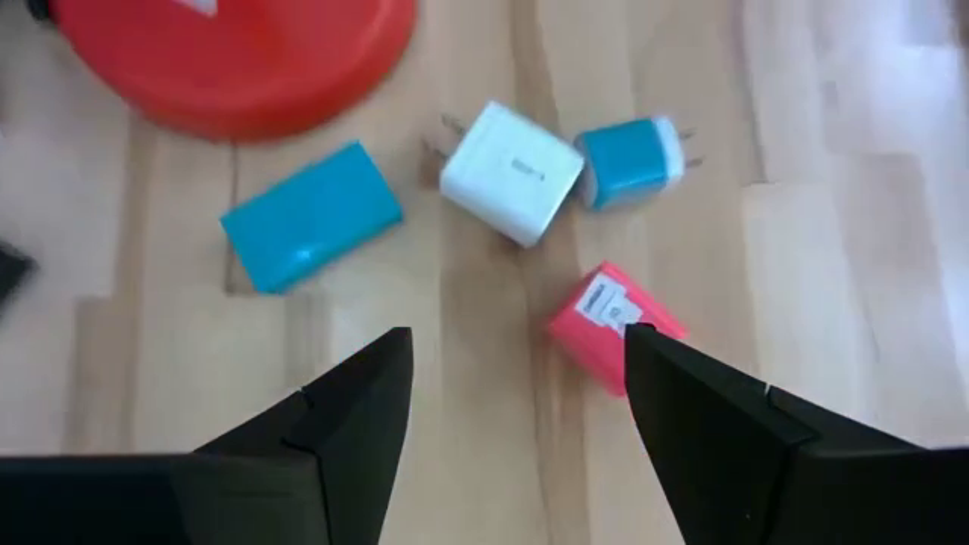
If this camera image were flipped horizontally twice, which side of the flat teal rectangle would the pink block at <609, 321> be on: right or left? Right
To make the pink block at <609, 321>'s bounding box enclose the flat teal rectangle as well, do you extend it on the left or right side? Left
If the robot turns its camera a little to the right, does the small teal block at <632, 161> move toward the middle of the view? Yes
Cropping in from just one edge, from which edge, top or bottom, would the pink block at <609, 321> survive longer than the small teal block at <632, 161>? Top
